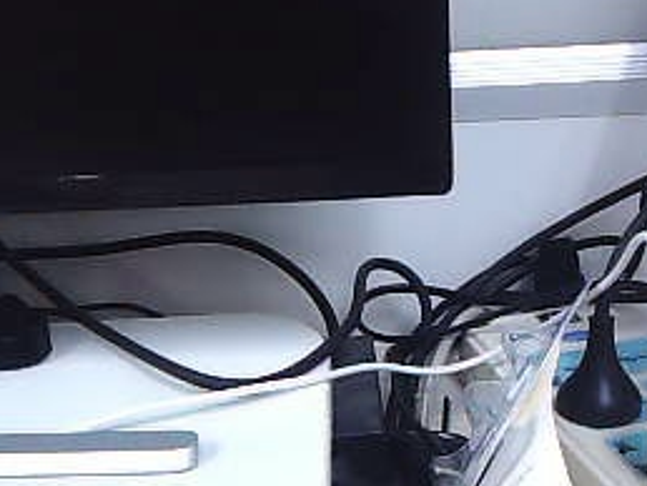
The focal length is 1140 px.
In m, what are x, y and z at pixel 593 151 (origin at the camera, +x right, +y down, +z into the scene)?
(0.136, -0.046, 0.583)

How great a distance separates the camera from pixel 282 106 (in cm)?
42.8

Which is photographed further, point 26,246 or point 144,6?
point 26,246

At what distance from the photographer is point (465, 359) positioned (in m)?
0.515

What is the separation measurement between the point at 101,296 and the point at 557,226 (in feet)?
0.767

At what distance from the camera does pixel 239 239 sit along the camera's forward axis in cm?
57.5

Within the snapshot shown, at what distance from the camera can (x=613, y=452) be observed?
1.441 ft

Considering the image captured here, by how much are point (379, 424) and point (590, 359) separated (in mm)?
93

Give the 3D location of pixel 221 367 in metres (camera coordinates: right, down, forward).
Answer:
(-0.044, 0.053, 0.487)

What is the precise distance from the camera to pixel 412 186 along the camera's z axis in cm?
44.0

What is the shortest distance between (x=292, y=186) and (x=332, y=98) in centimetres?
3.6

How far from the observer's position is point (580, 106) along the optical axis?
22.69 inches

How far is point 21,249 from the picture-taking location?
55.7 cm

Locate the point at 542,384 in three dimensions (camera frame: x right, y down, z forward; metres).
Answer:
(0.073, 0.047, 0.373)

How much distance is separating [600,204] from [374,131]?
7.20 inches

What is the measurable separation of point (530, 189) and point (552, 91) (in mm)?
50

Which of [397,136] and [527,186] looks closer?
[397,136]

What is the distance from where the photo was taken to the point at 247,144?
432 millimetres

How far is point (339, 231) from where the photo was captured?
59.0 centimetres

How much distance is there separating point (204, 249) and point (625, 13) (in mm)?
245

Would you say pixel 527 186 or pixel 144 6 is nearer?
pixel 144 6
